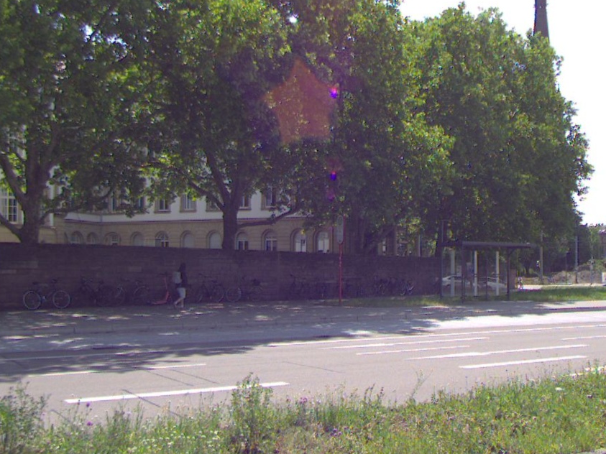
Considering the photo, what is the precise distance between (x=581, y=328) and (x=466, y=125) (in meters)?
18.7

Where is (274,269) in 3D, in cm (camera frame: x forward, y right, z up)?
(3309, -132, -190)

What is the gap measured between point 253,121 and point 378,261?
17582 millimetres

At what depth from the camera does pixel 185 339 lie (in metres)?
17.0

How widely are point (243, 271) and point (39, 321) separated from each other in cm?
1351

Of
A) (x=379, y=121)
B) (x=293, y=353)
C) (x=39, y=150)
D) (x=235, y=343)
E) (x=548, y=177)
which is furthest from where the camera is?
(x=548, y=177)

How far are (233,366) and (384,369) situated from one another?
242 centimetres

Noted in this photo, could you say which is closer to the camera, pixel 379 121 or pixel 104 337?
pixel 104 337

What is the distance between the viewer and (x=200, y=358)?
40.8 ft

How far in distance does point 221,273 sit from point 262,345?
1602 centimetres

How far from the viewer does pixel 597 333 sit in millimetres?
16433

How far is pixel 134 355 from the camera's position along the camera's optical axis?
1323cm

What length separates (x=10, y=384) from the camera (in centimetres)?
948

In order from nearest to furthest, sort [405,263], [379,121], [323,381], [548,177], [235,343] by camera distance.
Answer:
1. [323,381]
2. [235,343]
3. [379,121]
4. [405,263]
5. [548,177]

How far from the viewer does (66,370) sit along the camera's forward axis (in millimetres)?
10976

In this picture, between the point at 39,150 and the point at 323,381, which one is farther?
the point at 39,150

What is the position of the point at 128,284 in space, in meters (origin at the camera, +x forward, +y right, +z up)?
(27.27, -6.64, -2.13)

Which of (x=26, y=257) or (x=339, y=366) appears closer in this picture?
(x=339, y=366)

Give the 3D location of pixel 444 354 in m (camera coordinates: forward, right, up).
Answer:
(12.32, 2.51, -2.17)

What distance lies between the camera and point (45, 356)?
1327 cm

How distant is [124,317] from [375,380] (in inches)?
490

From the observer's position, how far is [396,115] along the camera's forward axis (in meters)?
32.7

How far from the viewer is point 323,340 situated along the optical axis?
15769mm
